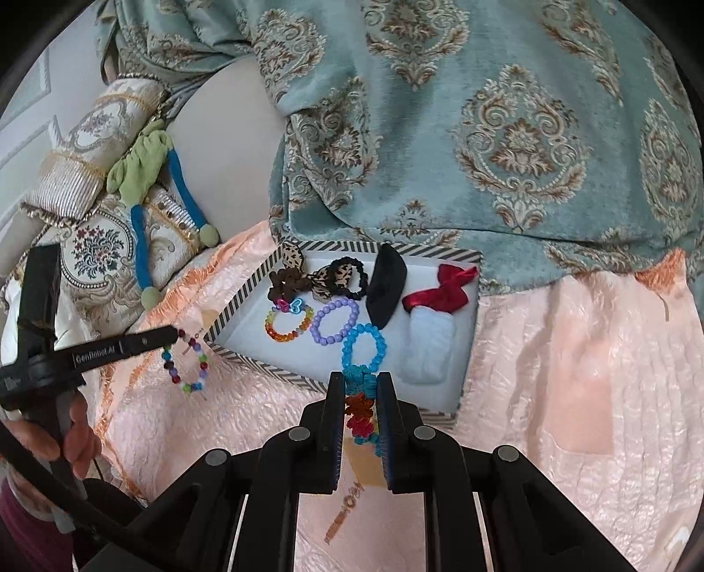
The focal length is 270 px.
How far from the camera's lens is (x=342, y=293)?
364 millimetres

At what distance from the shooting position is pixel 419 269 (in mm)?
376

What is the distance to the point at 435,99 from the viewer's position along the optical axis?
306mm

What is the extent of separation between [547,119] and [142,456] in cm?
73.8

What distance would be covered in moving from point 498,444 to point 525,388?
0.062 metres

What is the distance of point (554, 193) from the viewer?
284 millimetres

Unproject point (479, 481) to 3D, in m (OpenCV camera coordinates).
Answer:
(0.037, 0.050, 0.063)

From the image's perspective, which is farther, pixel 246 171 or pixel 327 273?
pixel 246 171

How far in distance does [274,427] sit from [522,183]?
45.2 cm

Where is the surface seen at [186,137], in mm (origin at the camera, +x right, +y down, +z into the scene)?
(-499, -520, 566)

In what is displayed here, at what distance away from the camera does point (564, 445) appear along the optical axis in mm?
165

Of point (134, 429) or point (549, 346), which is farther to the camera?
point (134, 429)

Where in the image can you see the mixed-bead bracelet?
[187,363]

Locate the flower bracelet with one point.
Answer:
(361, 405)

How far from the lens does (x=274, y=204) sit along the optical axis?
49.3cm

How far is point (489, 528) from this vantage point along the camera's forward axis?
5.0 cm

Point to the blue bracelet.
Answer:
[364, 347]

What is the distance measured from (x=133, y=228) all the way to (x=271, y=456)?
840 mm

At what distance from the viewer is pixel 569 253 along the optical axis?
0.289 m

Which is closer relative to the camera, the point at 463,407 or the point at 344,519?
the point at 344,519
